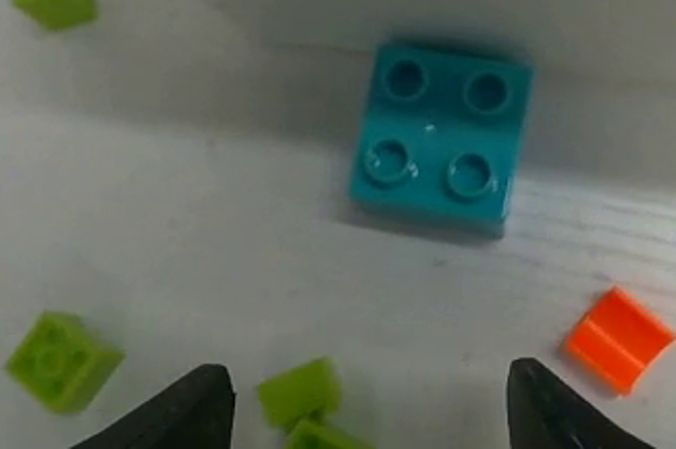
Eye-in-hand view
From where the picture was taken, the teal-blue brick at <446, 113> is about 6 in away.
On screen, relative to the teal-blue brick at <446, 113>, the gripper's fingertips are lower.
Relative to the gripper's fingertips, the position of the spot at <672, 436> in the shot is lower.
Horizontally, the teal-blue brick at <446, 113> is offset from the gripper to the right.
